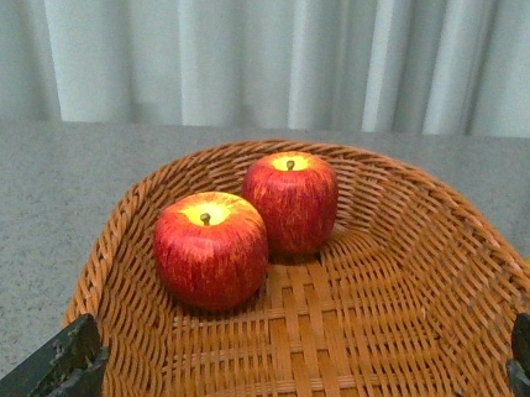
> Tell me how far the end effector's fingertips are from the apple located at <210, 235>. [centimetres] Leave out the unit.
18.2
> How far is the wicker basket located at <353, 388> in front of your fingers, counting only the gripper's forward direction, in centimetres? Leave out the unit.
10.3
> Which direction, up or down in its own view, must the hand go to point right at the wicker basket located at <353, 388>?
down
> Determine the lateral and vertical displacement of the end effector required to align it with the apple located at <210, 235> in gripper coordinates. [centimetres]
left 3.3 / down 7.9
